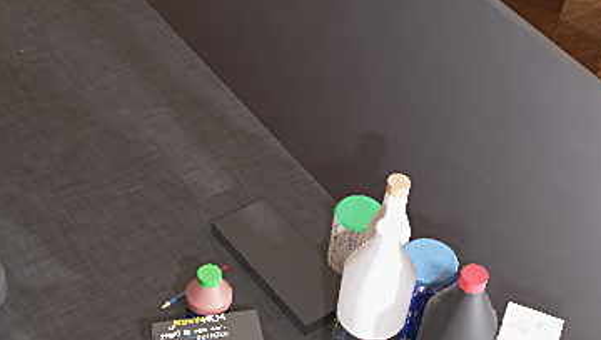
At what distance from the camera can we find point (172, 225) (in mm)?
1508

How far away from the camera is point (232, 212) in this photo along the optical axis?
153.8 centimetres

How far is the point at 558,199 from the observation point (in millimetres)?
1577

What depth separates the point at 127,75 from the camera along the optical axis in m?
1.76

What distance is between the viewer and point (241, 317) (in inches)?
50.73

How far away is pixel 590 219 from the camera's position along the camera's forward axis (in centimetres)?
152.8

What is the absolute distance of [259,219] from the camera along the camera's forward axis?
58.94 inches
